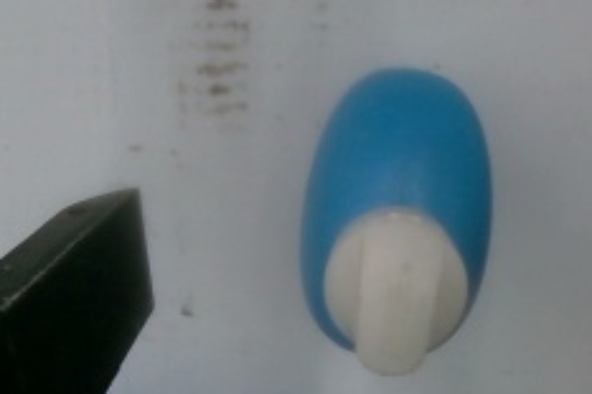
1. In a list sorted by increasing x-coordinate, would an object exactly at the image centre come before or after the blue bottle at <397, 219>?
Before.
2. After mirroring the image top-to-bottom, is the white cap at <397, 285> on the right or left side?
Right.
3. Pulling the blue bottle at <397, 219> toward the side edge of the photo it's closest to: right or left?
Right.
